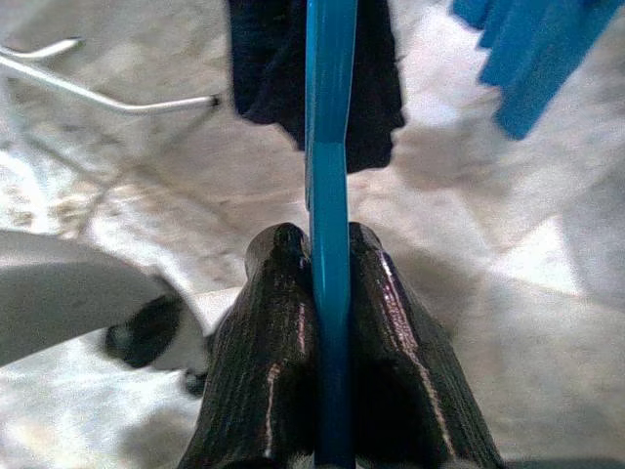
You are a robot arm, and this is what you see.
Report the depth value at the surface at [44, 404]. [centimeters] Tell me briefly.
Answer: The distance from the camera to the surface at [44, 404] is 76.6 cm.
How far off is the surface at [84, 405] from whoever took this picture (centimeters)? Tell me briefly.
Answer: Measured from the camera, the surface at [84, 405] is 75.1 cm away.
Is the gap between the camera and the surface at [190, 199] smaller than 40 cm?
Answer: No
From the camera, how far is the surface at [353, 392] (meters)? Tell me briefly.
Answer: The distance between the lens and the surface at [353, 392] is 0.063 m.
